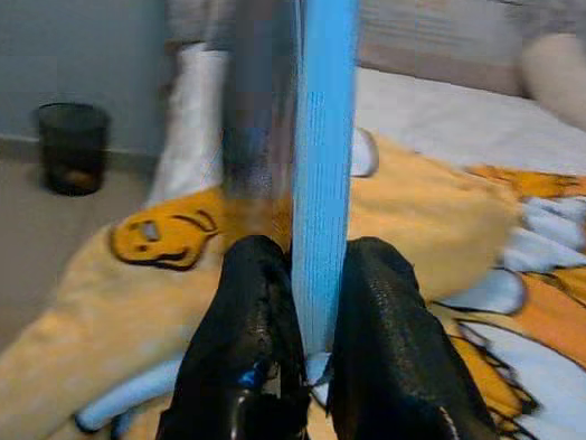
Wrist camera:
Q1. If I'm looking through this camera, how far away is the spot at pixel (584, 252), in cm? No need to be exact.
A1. About 60 cm.

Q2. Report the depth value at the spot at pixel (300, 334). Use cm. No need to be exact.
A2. About 7 cm.

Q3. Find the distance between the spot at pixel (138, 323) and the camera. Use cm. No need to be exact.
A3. About 32 cm.

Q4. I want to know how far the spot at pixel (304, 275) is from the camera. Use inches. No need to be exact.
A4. About 3 in.

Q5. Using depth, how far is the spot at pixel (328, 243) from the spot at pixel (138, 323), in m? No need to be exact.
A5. About 0.28 m.

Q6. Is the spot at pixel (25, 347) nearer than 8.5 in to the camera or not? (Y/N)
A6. N.

